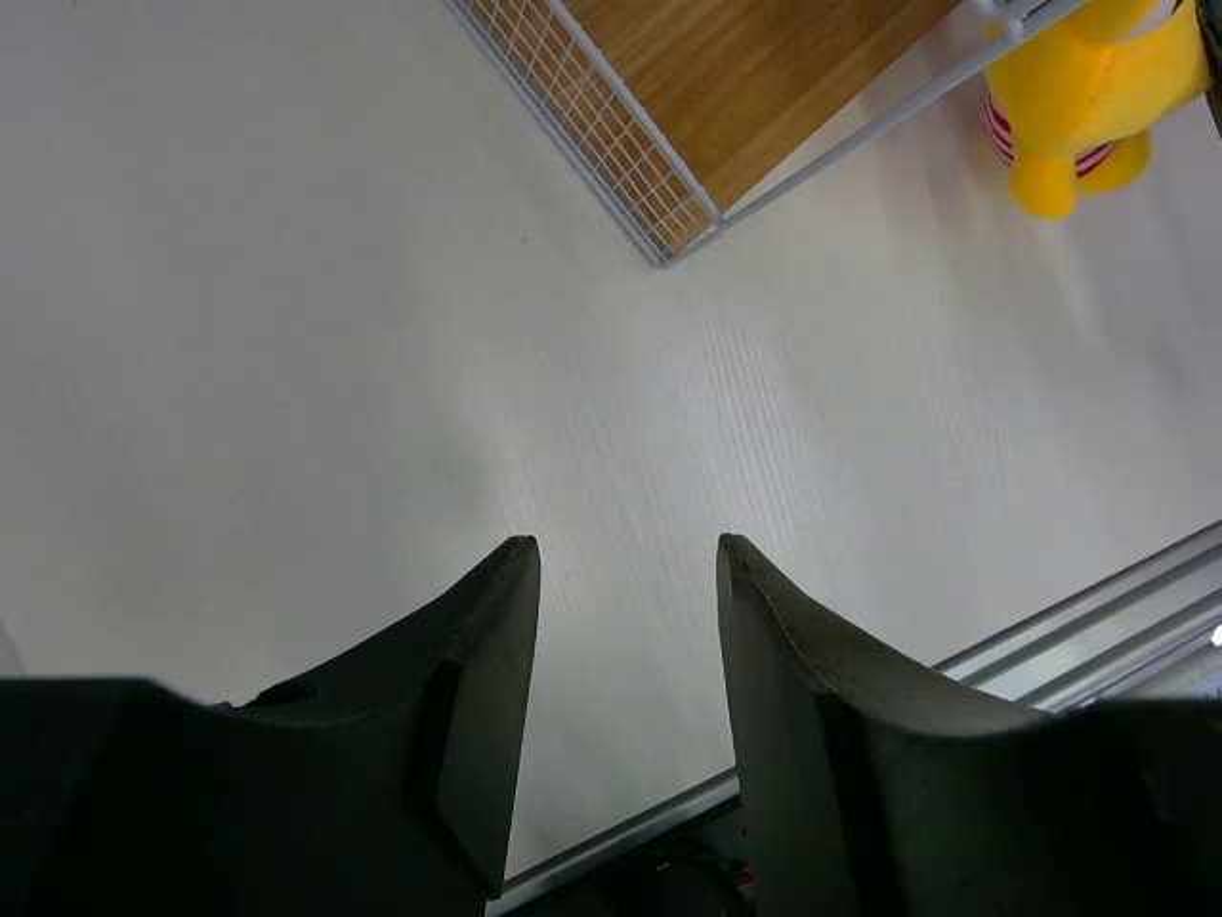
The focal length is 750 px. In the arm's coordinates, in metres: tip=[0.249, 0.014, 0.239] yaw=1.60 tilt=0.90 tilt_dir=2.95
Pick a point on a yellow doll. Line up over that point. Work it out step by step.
Yellow doll: at (1100, 75)
Spot straight below the gripper: (512, 497)
Offset right in the picture ≈ 0.219 m
Offset up in the picture ≈ 0.169 m
Picture right, in the arm's axes = (cos(yaw), sin(yaw)) = (cos(1.60), sin(1.60)) = (-0.029, 1.000)
Picture up, in the arm's axes = (-sin(yaw), cos(yaw)) = (-1.000, -0.029)
Move = offset right × picture right + offset up × picture up = 0.219 × (-0.029, 1.000) + 0.169 × (-1.000, -0.029) = (-0.175, 0.214) m
Target = tip + move = (0.249, 0.014) + (-0.175, 0.214) = (0.074, 0.228) m
Length of the move = √((-0.175)² + 0.214²) = 0.276 m
Lined up before moving (within 0.02 m)? 0.276 ≥ 0.02, so no
